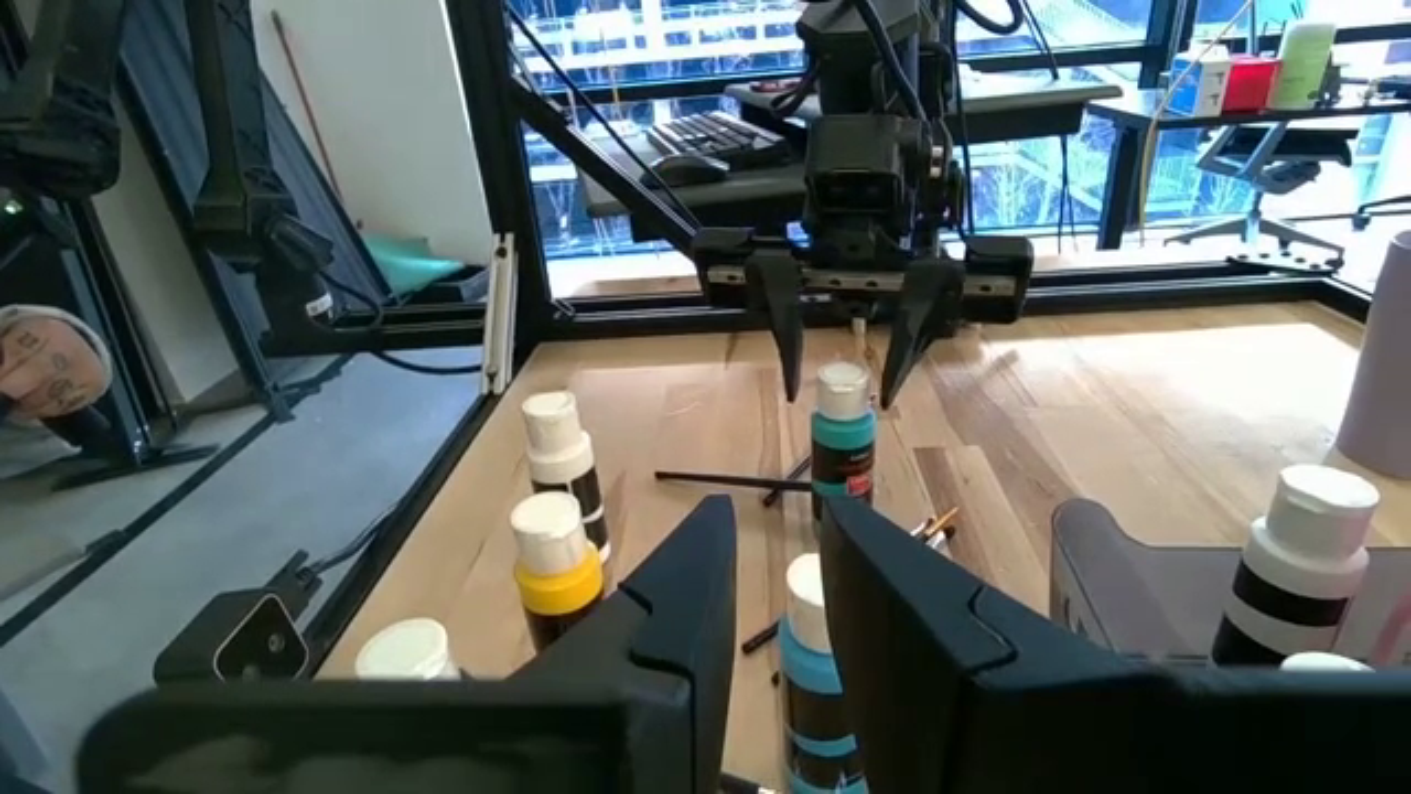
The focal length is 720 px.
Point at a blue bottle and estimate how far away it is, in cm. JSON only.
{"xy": [845, 420], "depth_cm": 36.4}
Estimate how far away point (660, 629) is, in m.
0.064
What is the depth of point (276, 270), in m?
0.673
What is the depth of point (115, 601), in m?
1.675
